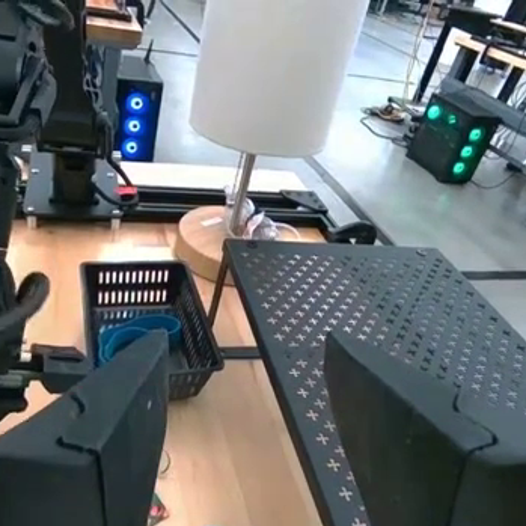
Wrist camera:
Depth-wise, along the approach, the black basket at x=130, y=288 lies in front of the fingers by 39 cm.
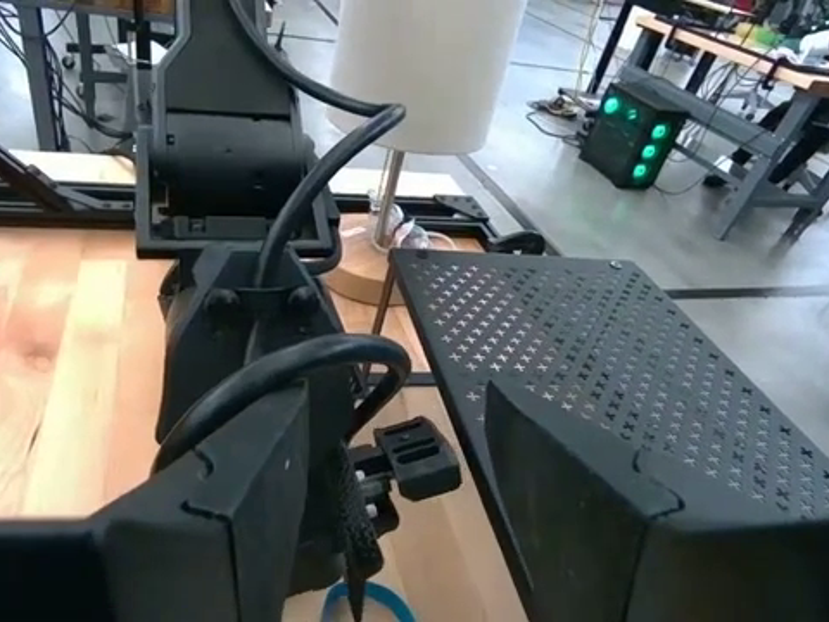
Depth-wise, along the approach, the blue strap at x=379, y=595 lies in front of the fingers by 17 cm.
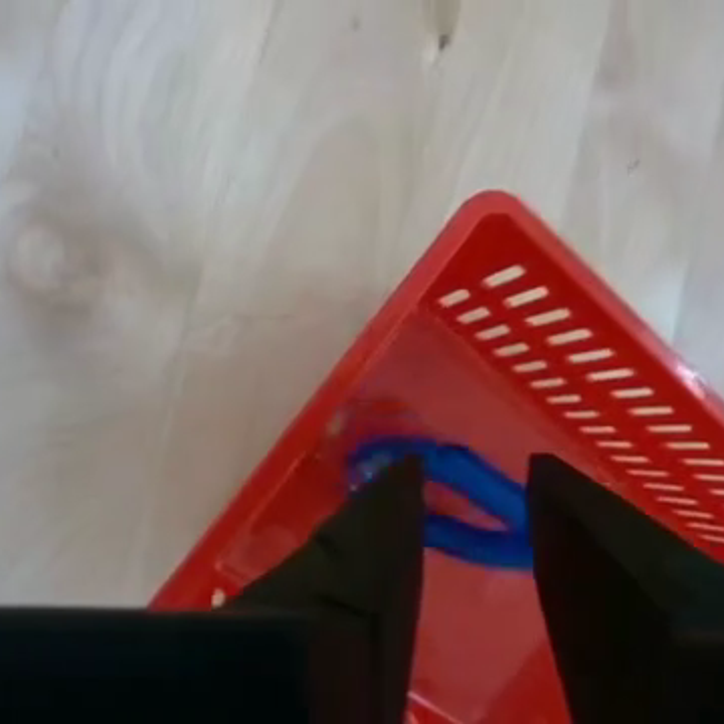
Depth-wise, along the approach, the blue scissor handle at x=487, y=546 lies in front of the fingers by 6 cm.
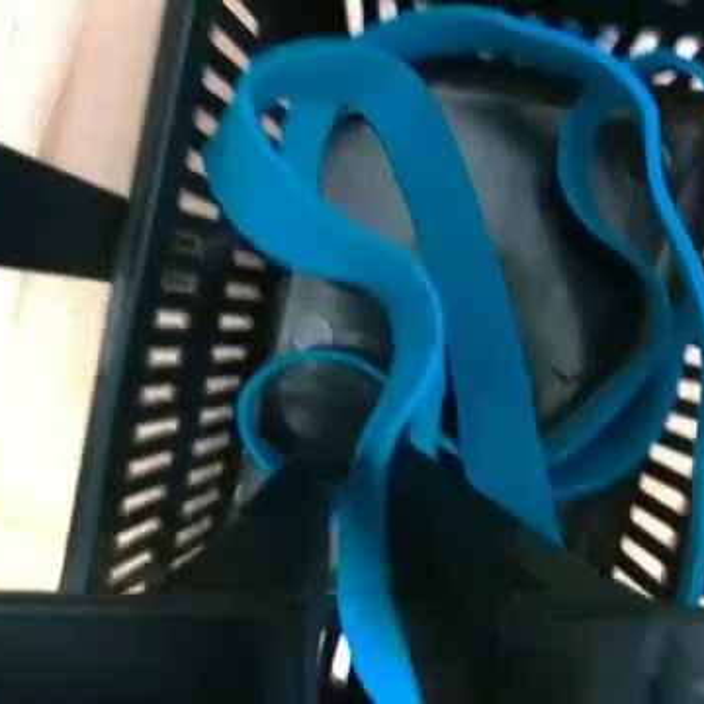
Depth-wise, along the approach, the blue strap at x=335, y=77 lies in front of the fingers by 4 cm.
